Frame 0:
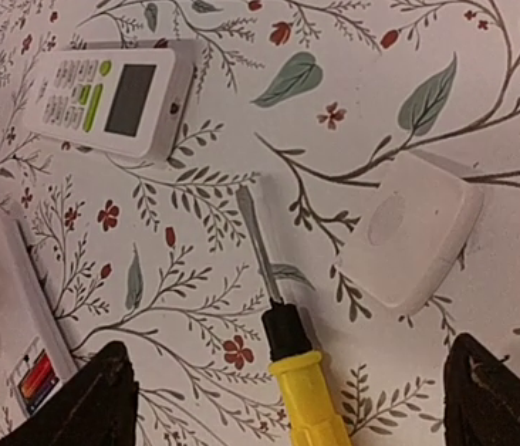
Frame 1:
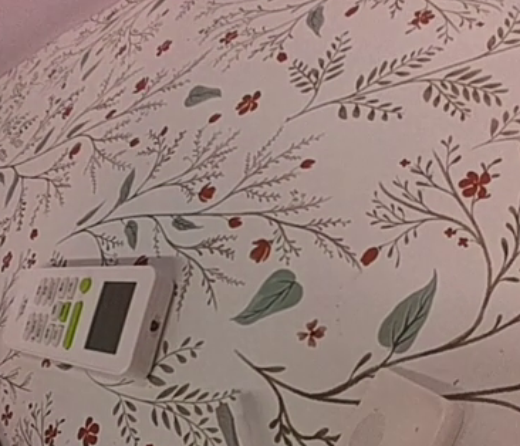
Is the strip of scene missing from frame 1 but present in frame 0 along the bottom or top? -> Bottom
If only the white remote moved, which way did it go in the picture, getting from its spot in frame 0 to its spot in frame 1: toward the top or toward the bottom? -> Toward the bottom
